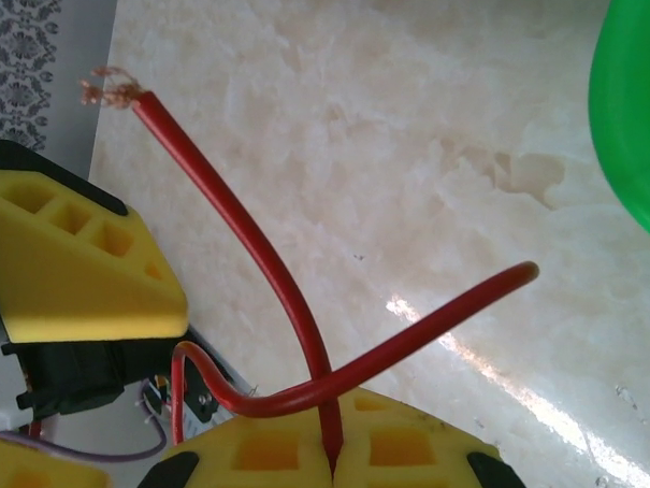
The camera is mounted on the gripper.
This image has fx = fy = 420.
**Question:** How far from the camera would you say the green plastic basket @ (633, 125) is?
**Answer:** 5.2 inches.

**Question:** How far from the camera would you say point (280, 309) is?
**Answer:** 14.6 inches.

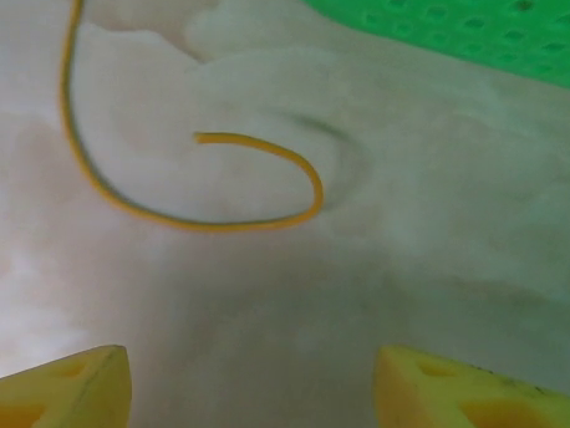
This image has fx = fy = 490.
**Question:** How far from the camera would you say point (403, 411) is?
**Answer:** 3.2 inches.

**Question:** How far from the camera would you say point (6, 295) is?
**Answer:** 4.5 inches.

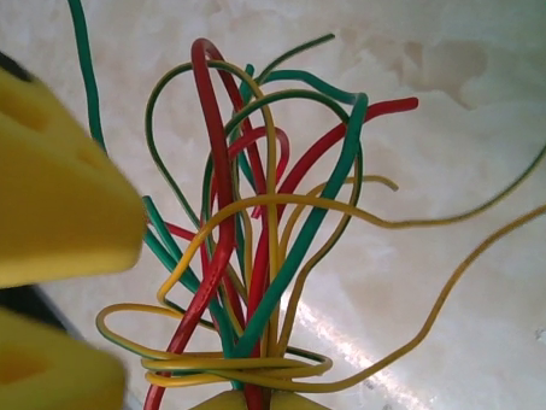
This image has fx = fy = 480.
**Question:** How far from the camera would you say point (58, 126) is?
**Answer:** 3.3 inches.

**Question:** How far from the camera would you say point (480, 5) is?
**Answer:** 8.6 inches.

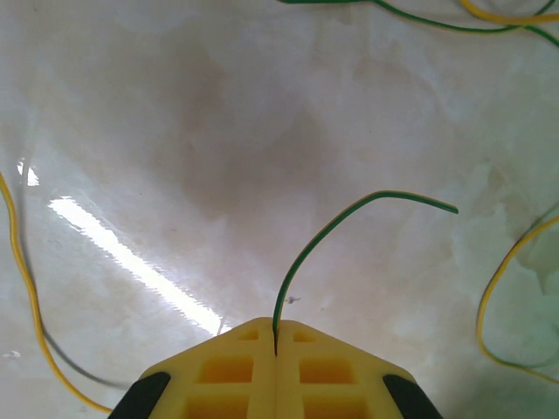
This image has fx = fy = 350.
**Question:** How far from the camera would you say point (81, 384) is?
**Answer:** 5.4 inches.

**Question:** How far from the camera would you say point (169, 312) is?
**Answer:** 5.3 inches.

